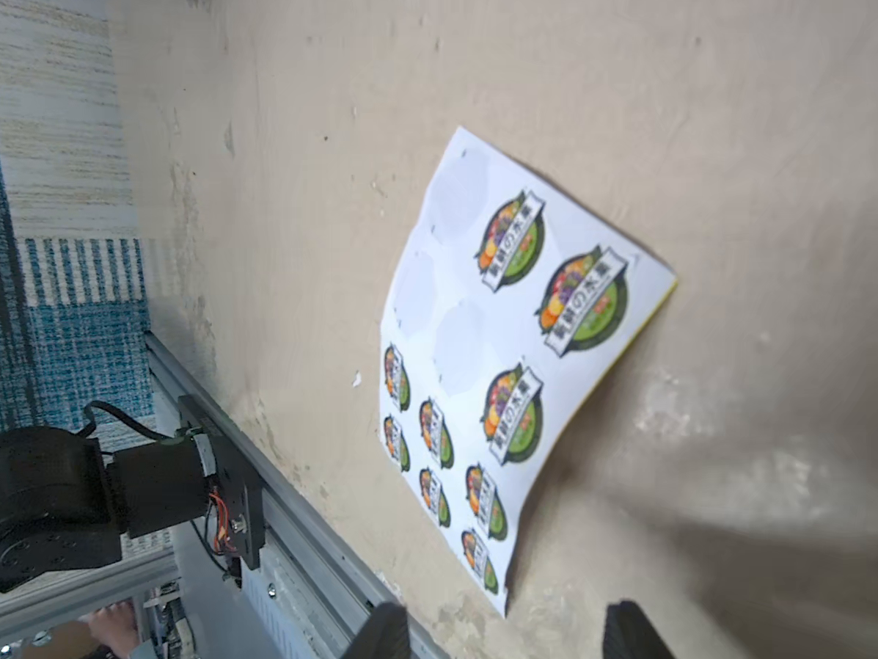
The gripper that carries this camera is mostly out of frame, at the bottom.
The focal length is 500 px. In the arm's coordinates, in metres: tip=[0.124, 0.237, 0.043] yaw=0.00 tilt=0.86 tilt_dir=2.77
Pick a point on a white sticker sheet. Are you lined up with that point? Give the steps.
White sticker sheet: at (526, 293)
Spot straight below the gripper: (619, 561)
Offset right in the image ~ -0.023 m
Offset up in the image ~ 0.059 m
Image right, in the arm's axes = (cos(yaw), sin(yaw)) = (cos(0.00), sin(0.00)) = (1.000, 0.000)
Image up, in the arm's axes = (-sin(yaw), cos(yaw)) = (0.000, 1.000)
Move = offset right * image right + offset up * image up = -0.023 * (1.000, 0.000) + 0.059 * (0.000, 1.000) = (-0.023, 0.059) m
New position = tip + move = (0.124, 0.237) + (-0.023, 0.059) = (0.101, 0.296) m
Length of the move = sqrt((-0.023)**2 + 0.059**2) = 0.063 m
Lined up (within 0.02 m)? 0.063 >= 0.02, so no
